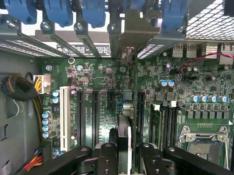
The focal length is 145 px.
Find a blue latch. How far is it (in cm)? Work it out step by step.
Location: (92, 12)
Edges: (82, 14), (105, 13)
Size in the image = √((105 − 82)² + (14 − 13)²) = 23 px
Physical size ≈ 1.2 cm
Distance from the camera = focal length × physical size ÷ size in the image = 145 × 1.2 ÷ 23 = 7.6 cm
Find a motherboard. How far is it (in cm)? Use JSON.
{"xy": [95, 72], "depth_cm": 19.8}
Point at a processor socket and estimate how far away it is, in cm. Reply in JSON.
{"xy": [201, 140], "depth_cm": 20.6}
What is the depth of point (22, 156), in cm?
16.8
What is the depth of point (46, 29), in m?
0.087
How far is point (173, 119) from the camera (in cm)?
20.1
